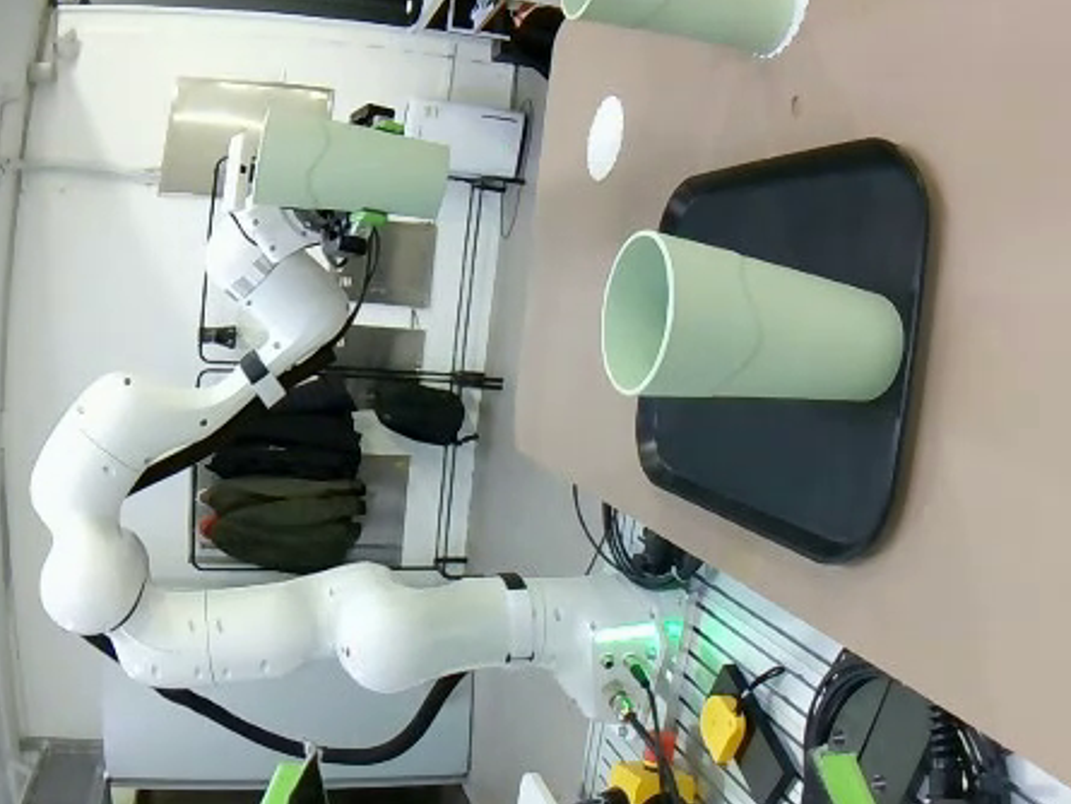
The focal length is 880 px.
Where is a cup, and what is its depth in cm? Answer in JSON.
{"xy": [701, 323], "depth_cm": 41.5}
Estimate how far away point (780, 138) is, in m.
0.579
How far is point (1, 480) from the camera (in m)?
3.982
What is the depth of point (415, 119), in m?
3.899
